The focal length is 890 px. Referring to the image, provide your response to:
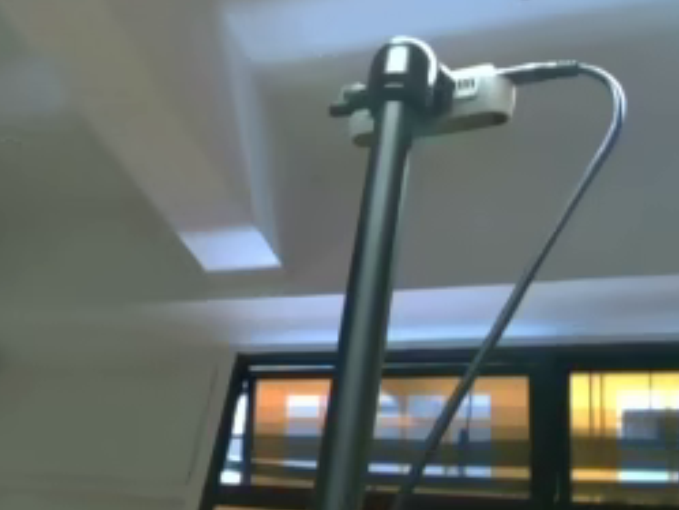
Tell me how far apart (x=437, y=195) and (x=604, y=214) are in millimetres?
515

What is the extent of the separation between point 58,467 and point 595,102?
7.737ft

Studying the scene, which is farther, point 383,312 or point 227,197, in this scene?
point 227,197

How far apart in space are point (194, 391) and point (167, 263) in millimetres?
512

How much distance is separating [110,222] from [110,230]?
0.125ft

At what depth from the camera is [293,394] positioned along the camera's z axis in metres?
3.37

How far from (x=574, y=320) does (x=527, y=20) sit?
97.0 centimetres

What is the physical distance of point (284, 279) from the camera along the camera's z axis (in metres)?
3.06

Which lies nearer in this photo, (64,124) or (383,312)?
(383,312)

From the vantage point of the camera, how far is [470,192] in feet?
9.70

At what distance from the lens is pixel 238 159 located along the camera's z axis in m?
2.77

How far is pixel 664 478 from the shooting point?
2.80m

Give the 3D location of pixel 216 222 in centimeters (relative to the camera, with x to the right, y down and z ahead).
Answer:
(-40.5, -10.5, 285.0)

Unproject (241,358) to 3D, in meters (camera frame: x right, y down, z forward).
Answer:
(-0.396, 0.409, 3.469)

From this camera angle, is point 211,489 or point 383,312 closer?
point 383,312

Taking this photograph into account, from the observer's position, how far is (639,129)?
2.85 m

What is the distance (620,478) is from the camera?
2.84 m

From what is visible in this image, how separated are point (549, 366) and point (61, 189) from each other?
2.02 metres

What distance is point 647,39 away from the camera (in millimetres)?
2550

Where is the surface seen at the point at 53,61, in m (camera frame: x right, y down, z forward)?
(-0.773, -0.523, 2.312)

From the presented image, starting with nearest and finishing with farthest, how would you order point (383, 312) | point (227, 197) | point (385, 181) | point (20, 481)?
point (383, 312) → point (385, 181) → point (227, 197) → point (20, 481)

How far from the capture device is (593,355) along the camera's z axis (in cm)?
305.2

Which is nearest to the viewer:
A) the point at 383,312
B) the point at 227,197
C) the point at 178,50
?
the point at 383,312
